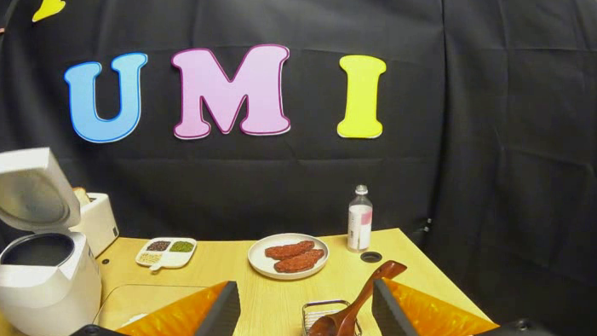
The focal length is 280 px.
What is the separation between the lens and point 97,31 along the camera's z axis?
623mm

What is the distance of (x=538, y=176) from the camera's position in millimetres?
591

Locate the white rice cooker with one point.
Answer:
(40, 280)

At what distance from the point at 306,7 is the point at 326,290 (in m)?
0.935

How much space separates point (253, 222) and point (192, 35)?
0.717 meters

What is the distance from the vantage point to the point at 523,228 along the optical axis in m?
0.629

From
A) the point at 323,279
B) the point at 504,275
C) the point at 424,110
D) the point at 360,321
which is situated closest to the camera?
the point at 360,321

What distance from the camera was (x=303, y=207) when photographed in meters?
0.906

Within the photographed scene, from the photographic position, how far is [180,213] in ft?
2.749

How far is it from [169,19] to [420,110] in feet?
3.100

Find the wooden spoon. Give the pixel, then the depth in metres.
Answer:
(355,306), 0.321 metres

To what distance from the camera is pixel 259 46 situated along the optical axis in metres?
0.772

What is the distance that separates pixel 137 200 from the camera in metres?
0.802

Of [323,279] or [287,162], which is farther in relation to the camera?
[287,162]

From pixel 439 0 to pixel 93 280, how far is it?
1.533 meters

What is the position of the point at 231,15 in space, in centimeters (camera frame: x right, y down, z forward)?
(-21.9, -54.7, 73.0)

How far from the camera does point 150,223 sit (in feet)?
2.715

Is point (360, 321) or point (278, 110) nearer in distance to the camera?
point (360, 321)

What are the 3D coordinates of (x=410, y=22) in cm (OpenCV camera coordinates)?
(41.9, -62.4, 84.0)
